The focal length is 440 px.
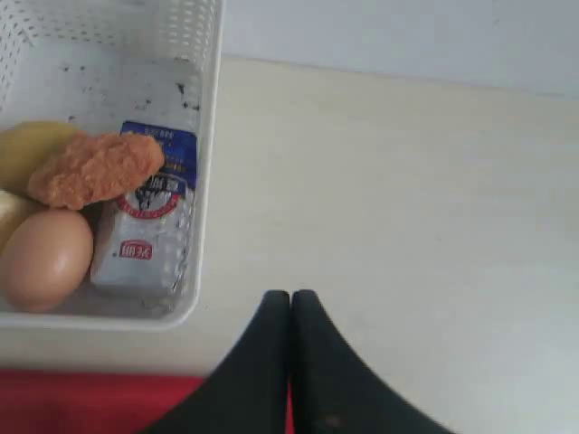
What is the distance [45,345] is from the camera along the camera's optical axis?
10.62 inches

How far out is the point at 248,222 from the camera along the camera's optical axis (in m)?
0.316

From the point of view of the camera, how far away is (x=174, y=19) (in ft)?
1.001

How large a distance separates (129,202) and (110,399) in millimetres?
114

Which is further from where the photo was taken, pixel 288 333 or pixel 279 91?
pixel 279 91

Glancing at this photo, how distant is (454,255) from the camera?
34.1cm

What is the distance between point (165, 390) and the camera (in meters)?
0.265

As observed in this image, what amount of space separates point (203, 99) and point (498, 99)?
10.18 inches

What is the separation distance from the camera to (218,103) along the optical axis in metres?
0.342

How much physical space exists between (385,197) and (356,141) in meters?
0.051

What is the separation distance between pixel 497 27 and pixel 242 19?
182 millimetres

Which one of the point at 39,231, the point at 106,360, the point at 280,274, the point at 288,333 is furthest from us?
the point at 280,274

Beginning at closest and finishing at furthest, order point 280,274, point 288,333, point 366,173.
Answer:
1. point 288,333
2. point 280,274
3. point 366,173

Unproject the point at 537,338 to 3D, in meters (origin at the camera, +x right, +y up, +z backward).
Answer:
(0.185, -0.103, -0.334)

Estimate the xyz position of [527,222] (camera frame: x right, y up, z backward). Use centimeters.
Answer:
(19.4, -1.9, -36.4)

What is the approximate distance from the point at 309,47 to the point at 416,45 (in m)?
0.082

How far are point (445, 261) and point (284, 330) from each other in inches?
10.74

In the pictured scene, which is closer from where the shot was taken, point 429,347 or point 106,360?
point 106,360

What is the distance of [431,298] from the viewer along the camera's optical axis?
1.070 ft

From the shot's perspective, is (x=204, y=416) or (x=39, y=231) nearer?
(x=204, y=416)

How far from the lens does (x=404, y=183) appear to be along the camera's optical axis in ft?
1.156

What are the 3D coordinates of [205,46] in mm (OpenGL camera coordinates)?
(-57, 107, -312)

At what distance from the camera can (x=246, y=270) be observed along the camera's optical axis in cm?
30.6
